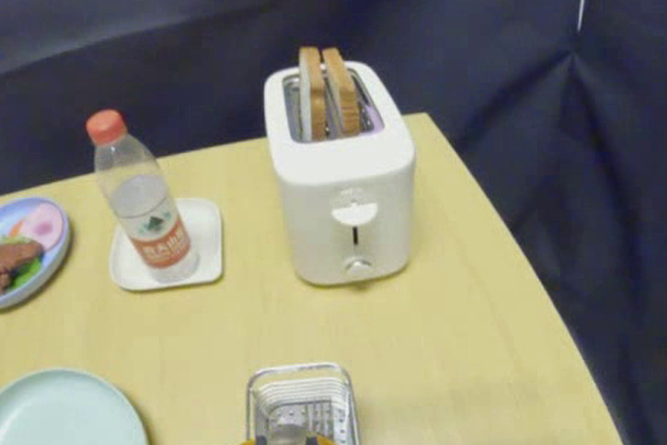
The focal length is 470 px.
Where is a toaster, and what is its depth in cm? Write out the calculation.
Position in the image: (344, 172)
Endpoints: (277, 184), (413, 157)
Span in the image = √((413 − 277)² + (184 − 157)²) = 139 px
Actual span ≈ 11.3 cm
Distance from the camera = focal length × actual span ÷ span in the image = 470 × 11.3 ÷ 139 = 38.2 cm
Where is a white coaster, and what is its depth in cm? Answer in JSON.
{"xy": [132, 273], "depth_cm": 51.8}
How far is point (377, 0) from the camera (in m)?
0.653
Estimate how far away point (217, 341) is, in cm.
44.9
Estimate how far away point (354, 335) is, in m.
0.436
